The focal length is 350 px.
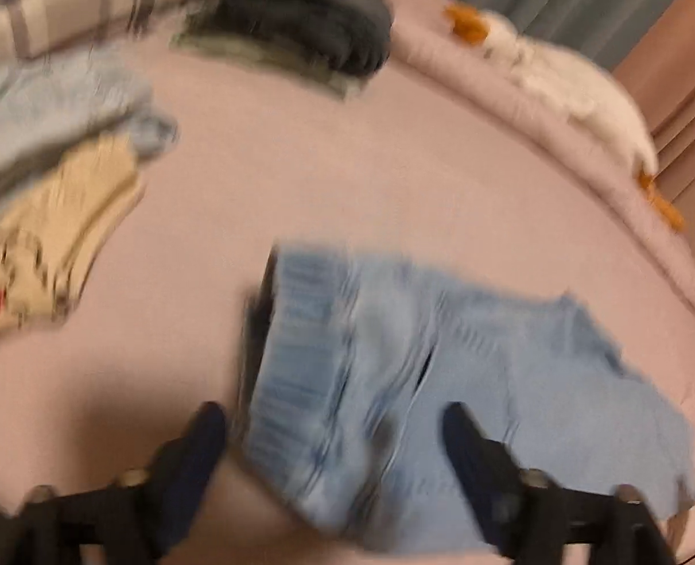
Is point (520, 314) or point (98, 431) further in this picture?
point (520, 314)

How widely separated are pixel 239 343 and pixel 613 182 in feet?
2.507

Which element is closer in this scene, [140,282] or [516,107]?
[140,282]

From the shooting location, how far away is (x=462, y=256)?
0.929ft

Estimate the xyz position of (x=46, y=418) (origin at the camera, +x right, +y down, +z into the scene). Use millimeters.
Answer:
(-144, 60, 112)

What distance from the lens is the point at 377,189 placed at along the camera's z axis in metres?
0.285

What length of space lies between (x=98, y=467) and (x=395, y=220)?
0.834 feet

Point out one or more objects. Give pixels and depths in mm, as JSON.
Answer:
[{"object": "pink bed sheet", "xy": [308, 194], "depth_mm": 250}, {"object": "dark garment", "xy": [302, 27], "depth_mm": 292}]

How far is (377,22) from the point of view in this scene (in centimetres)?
32.8

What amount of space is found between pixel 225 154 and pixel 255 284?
0.117 meters

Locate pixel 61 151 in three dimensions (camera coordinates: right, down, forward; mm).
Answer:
(-173, -87, 152)

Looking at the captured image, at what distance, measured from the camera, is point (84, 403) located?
0.408 ft

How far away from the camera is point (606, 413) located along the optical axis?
10.21 inches

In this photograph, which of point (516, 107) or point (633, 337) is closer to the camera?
point (633, 337)

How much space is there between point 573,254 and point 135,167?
473mm

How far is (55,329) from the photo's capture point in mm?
135

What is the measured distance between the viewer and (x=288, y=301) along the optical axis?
0.156m

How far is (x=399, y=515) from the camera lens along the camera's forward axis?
146mm
